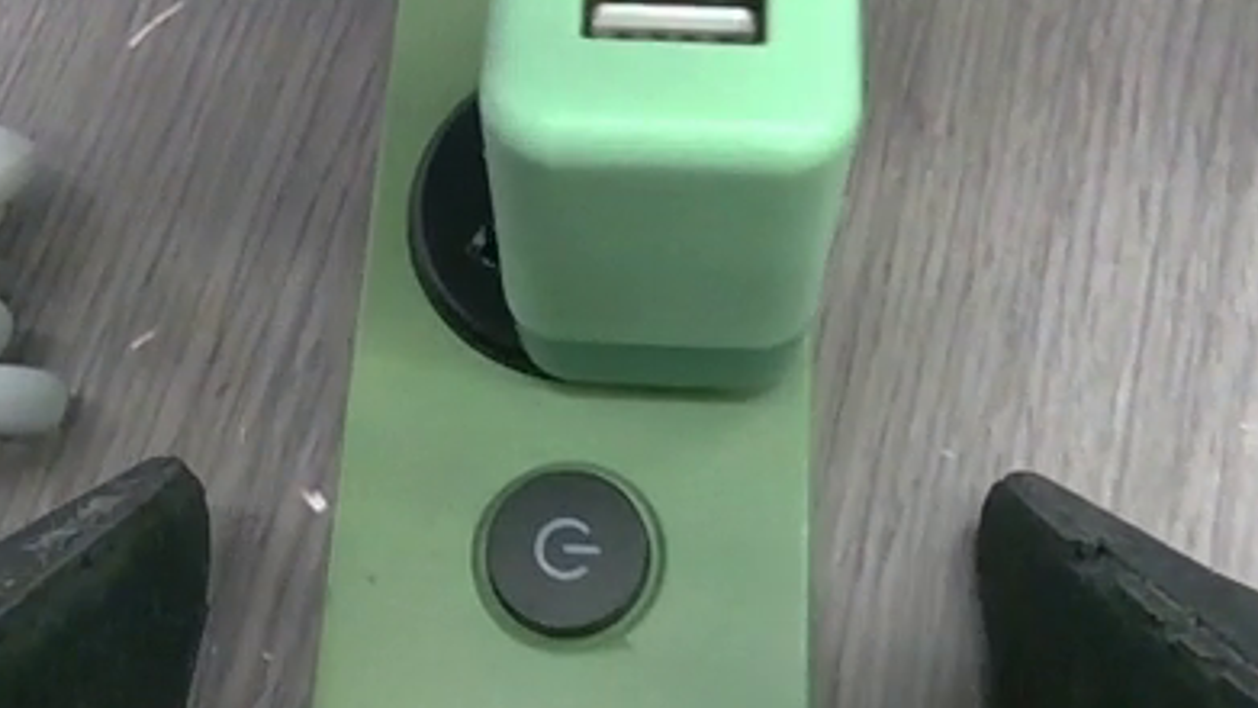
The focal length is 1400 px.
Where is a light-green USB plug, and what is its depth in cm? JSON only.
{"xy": [670, 91], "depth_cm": 9.3}
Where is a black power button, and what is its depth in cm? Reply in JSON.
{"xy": [564, 548], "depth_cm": 12.8}
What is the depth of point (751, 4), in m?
0.097
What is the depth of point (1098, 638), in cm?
11.3
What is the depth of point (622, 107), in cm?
9.3
